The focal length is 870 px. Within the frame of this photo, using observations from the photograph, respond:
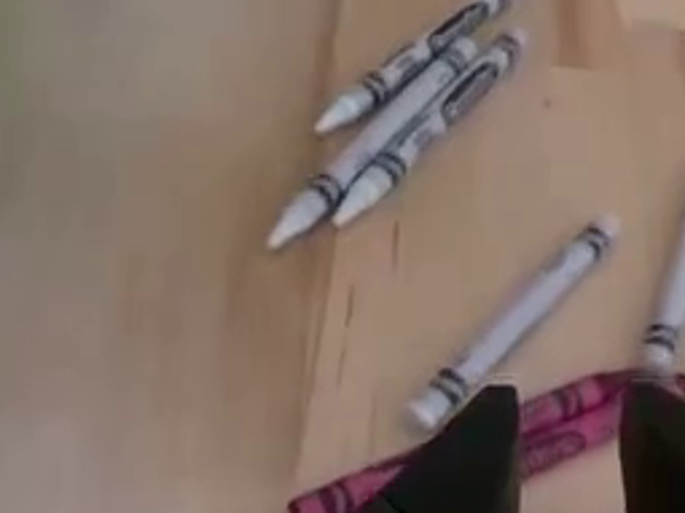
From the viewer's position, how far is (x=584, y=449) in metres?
0.20

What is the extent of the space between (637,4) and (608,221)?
99 millimetres

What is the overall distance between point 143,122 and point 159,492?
101 mm

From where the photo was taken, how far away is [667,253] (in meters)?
0.24

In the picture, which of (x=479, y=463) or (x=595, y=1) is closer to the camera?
(x=479, y=463)

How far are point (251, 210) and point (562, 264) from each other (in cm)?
8.3

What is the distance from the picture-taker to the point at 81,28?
0.26 meters

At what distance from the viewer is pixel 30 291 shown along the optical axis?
0.22 metres

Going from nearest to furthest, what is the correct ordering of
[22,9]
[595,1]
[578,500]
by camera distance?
[578,500], [22,9], [595,1]

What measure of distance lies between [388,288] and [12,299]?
8.7cm

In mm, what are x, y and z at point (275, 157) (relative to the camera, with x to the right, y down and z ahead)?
(-17, -27, 243)

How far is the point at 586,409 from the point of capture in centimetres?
20.6

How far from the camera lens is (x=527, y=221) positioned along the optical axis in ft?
0.78

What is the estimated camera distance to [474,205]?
0.24 metres

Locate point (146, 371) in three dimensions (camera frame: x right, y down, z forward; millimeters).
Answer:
(-43, 27, 210)

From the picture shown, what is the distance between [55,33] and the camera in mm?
259

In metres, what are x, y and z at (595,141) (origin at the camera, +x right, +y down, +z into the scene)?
(0.077, -0.035, 0.256)

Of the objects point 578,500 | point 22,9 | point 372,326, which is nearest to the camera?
point 578,500

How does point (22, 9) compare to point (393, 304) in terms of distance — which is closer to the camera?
point (393, 304)

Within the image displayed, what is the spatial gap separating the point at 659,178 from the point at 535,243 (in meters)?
0.05

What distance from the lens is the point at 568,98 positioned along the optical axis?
0.865 ft

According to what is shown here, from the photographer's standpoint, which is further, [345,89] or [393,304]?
[345,89]

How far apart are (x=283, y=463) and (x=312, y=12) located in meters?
0.14
